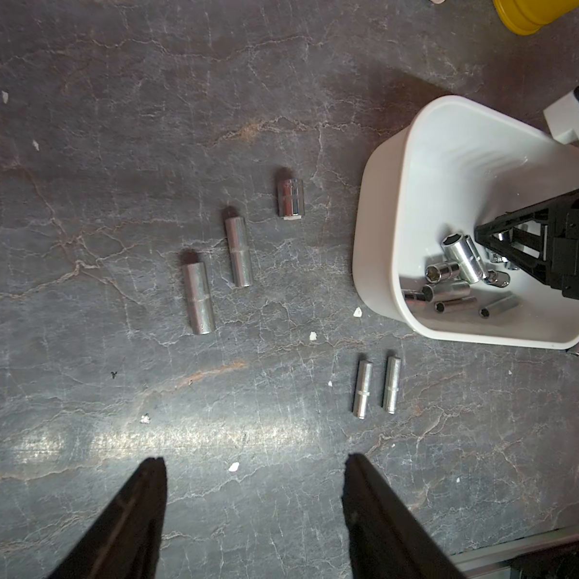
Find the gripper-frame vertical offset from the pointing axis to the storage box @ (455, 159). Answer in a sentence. Go 5.1 cm up.
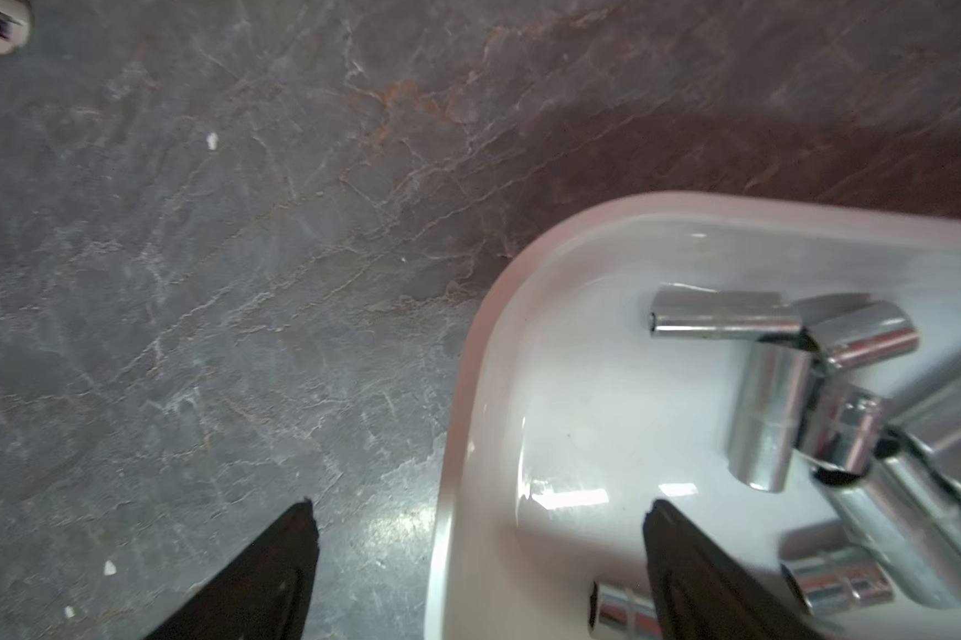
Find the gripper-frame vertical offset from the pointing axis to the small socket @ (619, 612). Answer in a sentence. Go 9.0 cm down.
